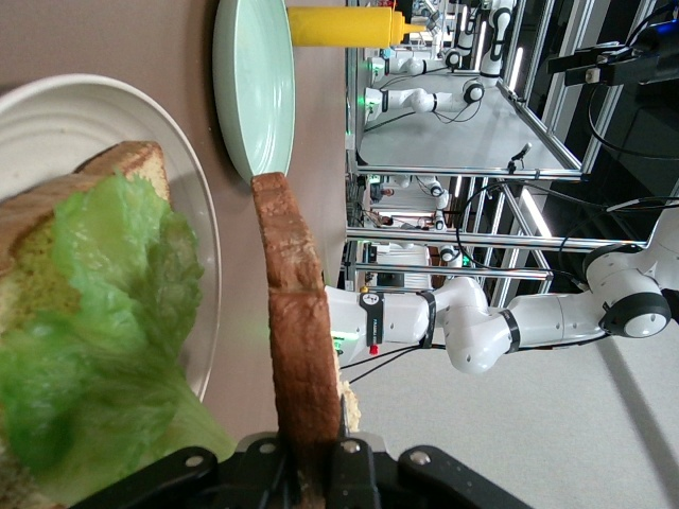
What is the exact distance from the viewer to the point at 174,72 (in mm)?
266

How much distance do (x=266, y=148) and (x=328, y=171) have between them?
610mm

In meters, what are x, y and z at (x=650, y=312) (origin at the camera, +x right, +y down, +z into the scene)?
(0.571, 0.099, 0.755)

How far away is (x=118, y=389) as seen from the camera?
152 millimetres

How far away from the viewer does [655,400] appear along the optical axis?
1278 mm

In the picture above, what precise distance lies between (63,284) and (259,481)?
3.44 inches

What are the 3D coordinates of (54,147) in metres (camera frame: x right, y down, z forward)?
(-0.117, -0.045, 0.165)

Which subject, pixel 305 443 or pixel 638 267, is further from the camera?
pixel 638 267

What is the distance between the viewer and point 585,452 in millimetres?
1166

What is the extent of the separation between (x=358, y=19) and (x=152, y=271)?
0.45 meters

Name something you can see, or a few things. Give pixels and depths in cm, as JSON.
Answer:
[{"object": "lettuce", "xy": [96, 351], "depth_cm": 13.9}, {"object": "held slice", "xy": [296, 318], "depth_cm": 11.1}, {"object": "plate", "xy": [63, 111], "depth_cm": 16.2}]

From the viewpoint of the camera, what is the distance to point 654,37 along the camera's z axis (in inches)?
25.04

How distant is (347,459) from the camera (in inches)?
4.34

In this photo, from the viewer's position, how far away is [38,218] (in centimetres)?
13.2

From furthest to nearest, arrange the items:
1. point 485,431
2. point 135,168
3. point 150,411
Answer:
point 485,431, point 135,168, point 150,411

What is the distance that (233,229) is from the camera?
1.268ft

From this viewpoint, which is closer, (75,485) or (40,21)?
(75,485)

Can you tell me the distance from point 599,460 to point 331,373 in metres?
1.37
